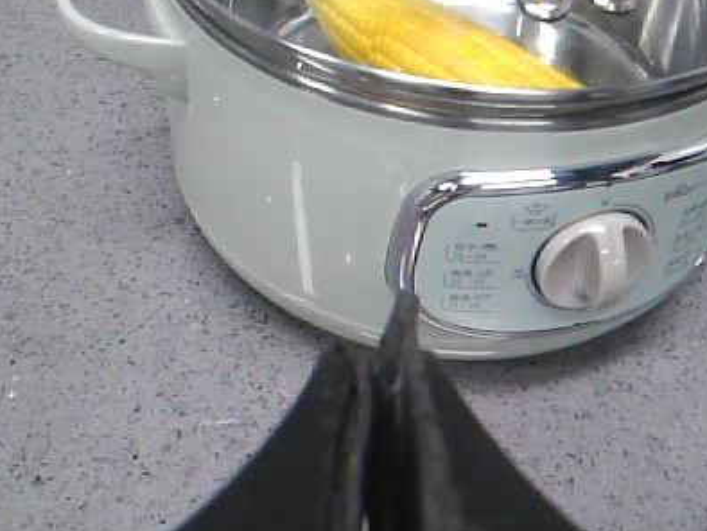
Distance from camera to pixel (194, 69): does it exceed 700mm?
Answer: no
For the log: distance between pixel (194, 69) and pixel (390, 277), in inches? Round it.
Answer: 4in
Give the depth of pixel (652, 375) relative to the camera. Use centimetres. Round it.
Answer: 35cm
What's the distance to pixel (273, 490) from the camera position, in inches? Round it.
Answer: 3in
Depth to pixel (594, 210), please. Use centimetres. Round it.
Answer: 27cm
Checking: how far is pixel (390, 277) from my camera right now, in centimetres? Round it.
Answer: 29cm
